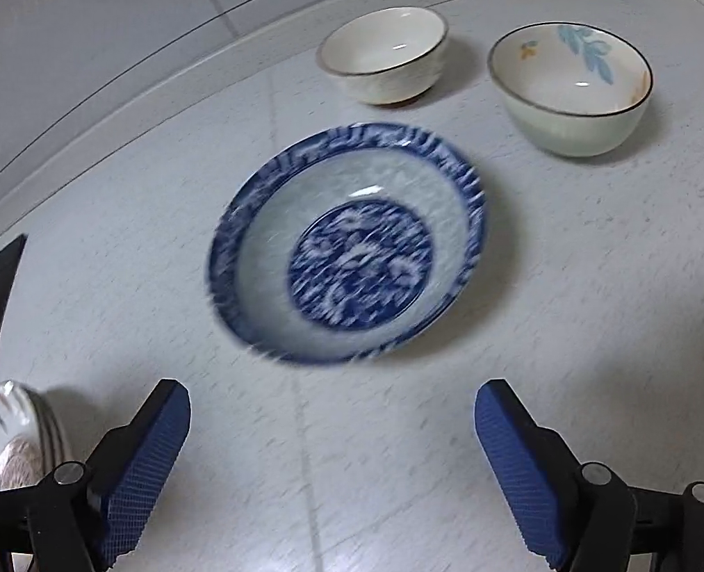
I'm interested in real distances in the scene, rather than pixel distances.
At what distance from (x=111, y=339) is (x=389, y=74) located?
0.328 m

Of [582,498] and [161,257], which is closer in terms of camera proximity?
[582,498]

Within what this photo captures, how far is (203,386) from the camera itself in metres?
0.280

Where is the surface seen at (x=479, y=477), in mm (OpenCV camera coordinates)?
(66, 99, 197)

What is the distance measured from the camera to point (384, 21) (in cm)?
34.9

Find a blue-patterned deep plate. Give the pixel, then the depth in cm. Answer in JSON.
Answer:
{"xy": [348, 242], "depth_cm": 27.7}

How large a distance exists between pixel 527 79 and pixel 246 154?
0.876ft

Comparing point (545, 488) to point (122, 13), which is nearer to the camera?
point (545, 488)

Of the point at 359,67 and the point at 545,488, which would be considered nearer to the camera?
the point at 545,488

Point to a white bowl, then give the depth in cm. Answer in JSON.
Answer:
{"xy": [383, 55], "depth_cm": 37.2}

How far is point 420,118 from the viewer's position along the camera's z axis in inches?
13.38

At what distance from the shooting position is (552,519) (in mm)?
66

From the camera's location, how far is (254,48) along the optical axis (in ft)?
1.484

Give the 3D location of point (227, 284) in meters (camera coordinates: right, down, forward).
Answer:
(-0.075, -0.001, 0.250)

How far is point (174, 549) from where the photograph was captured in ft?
0.734

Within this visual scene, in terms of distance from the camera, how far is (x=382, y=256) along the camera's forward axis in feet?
0.865

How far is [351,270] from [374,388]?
0.243ft

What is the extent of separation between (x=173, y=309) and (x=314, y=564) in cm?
22.4

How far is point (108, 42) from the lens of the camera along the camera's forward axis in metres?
0.402
